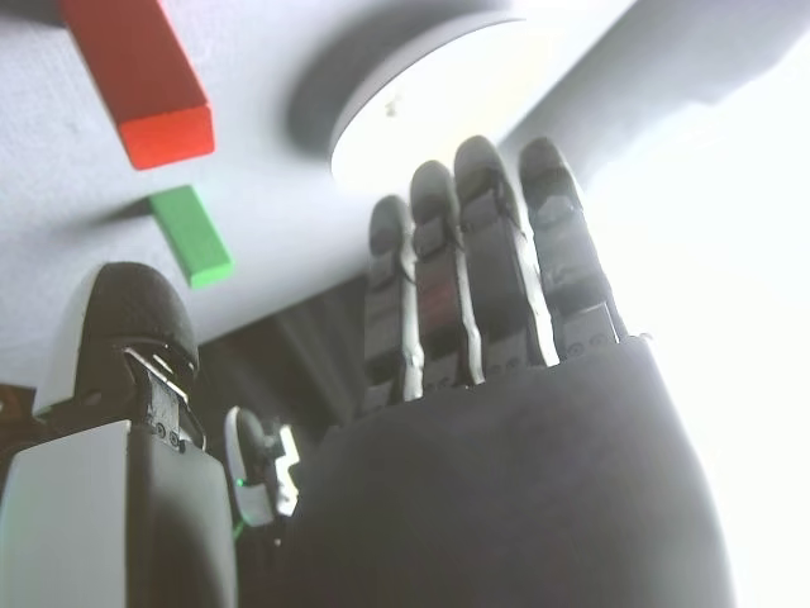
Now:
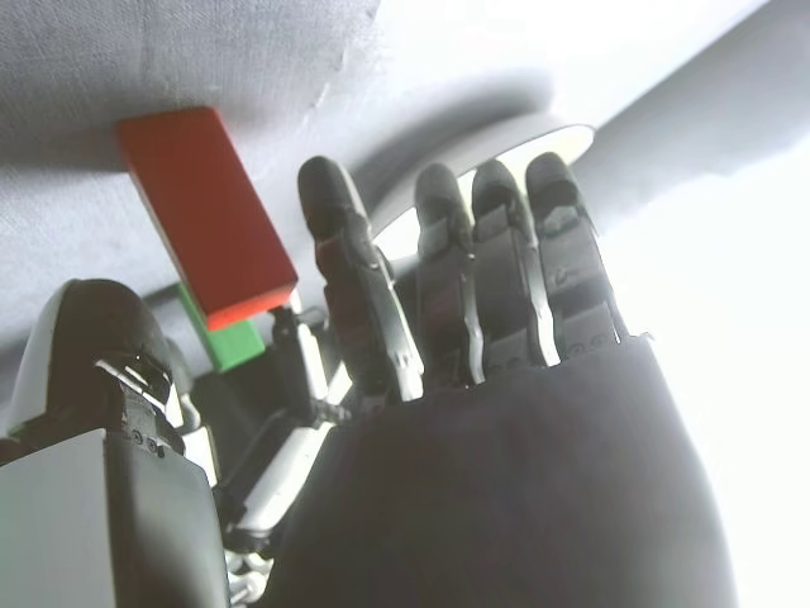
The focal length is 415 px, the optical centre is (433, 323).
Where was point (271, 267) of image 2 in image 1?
[181, 93]
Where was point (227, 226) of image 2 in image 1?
[141, 53]
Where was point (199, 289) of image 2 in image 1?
[112, 103]
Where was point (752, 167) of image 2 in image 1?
[736, 90]
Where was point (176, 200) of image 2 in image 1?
[94, 28]
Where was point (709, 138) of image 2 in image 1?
[690, 63]
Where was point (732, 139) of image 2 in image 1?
[713, 62]
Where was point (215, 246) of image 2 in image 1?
[129, 69]
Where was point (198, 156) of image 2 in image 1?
out of view
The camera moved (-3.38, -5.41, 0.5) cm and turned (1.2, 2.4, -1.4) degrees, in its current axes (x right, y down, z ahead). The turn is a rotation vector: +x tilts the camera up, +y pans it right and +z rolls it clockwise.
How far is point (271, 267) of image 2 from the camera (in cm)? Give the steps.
Match in image 1: (181, 93)
Lens distortion: small
Without the rotation = (181, 93) rotated by (-1.2, -2.4, 1.4) degrees = (165, 92)
Disparity in y = 92 - 267 = -175 px
Pixels from centre = 92 - 323 = -231 px
Depth = (focal length * move down - pixels from centre * move ahead) / disparity = (415 * (-5.41) - (-231) * 0.5) / (-175) = (-2245.15 - (-115.5)) / (-175) = -2129.65 / (-175) = 12.2 cm
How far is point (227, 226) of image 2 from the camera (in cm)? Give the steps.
Match in image 1: (141, 53)
Lens distortion: small
Without the rotation = (141, 53) rotated by (-1.2, -2.4, 1.4) degrees = (125, 50)
Disparity in y = 50 - 226 = -176 px
Pixels from centre = 50 - 323 = -273 px
Depth = (focal length * move down - pixels from centre * move ahead) / disparity = (415 * (-5.41) - (-273) * 0.5) / (-176) = (-2245.15 - (-136.5)) / (-176) = -2108.65 / (-176) = 12.0 cm
